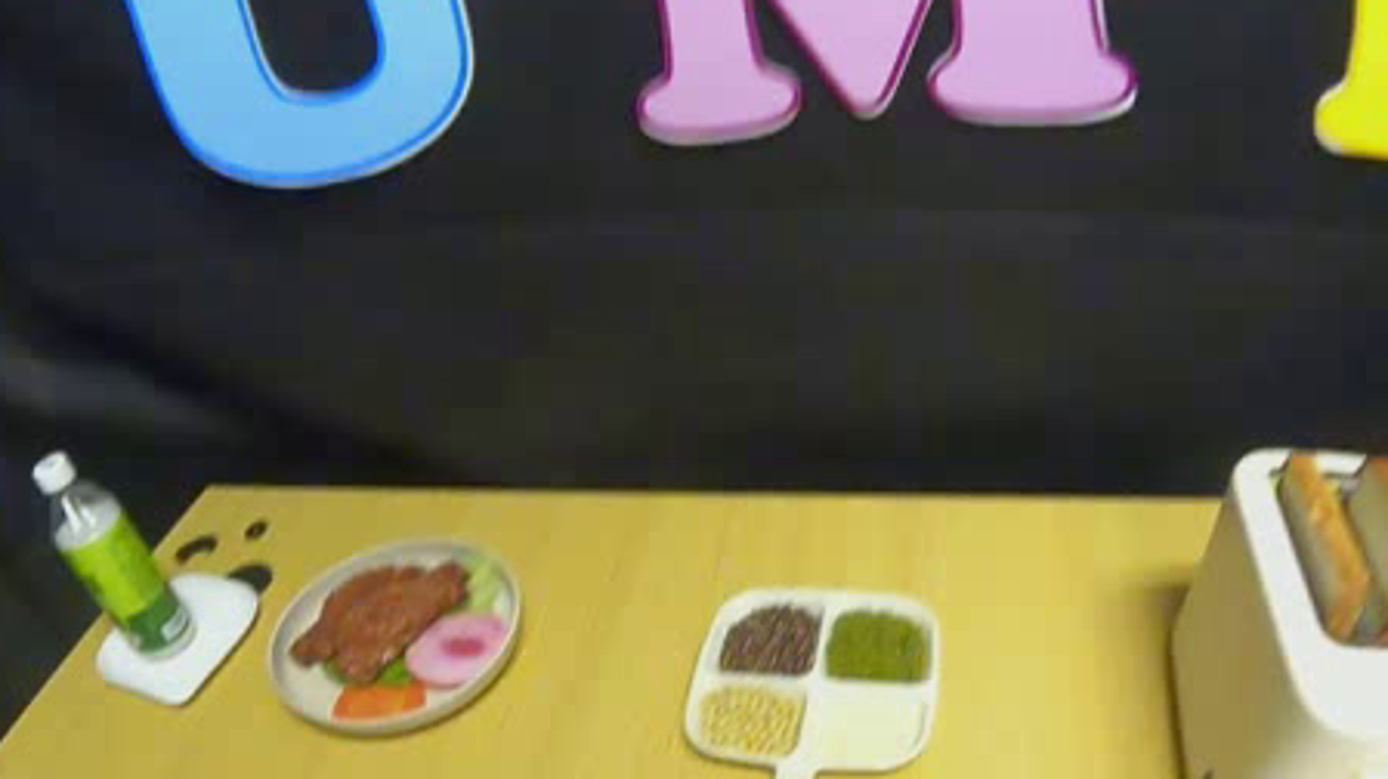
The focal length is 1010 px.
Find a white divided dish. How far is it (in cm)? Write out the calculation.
Position in the image: (854, 718)
Opposite edges: (692, 687), (935, 707)
Apparent span = √((935 − 692)² + (707 − 687)²) = 244 px
Real span ≈ 15.7 cm
Distance from the camera = focal length × real span / apparent span = 1010 × 15.7 / 244 = 65.0 cm
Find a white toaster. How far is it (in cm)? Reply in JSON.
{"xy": [1333, 724], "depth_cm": 34.7}
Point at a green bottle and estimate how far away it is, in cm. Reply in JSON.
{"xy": [97, 539], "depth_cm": 70.8}
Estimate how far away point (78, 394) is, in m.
0.993
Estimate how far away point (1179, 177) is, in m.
0.627
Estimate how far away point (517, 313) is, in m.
0.832
